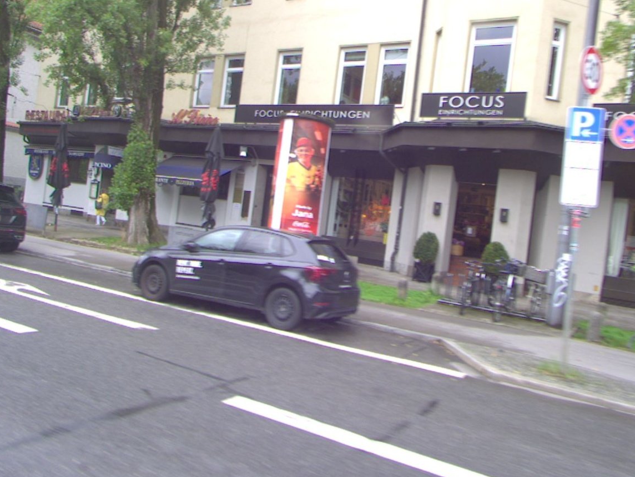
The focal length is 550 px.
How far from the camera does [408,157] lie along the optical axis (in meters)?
18.2

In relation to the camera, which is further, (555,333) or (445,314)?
(445,314)

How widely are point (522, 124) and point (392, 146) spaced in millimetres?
4071

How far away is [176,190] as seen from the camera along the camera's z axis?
25.3 meters

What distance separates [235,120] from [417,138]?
8.75 meters

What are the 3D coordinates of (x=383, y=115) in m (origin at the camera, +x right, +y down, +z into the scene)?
(2.24, -3.99, 18.42)

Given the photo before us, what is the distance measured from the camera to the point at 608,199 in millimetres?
15553

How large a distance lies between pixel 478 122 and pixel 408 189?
4417 millimetres

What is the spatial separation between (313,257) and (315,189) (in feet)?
20.9

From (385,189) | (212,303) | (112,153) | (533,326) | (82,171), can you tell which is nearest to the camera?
(212,303)

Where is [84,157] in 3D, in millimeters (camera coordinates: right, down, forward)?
(-12042, -4039, 28694)

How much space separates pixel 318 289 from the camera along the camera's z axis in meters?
8.05

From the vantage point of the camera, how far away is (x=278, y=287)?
843cm

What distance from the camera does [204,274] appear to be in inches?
345

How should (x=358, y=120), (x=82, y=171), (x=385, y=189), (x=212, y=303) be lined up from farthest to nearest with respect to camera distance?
(x=82, y=171) > (x=385, y=189) > (x=358, y=120) > (x=212, y=303)

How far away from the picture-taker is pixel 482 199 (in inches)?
973

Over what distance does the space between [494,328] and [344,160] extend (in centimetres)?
1138

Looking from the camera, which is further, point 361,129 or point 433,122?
point 361,129

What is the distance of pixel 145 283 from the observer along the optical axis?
9450 mm

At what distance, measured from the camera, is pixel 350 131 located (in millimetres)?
18861

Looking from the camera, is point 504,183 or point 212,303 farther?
point 504,183

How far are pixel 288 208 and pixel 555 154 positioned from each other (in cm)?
729

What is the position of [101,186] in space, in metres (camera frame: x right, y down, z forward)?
(-10.19, -2.38, 26.19)
